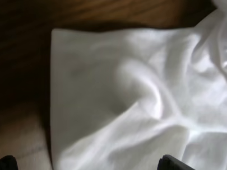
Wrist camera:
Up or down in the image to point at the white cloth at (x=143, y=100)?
Up.
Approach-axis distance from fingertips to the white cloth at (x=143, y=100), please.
Roughly 47mm.
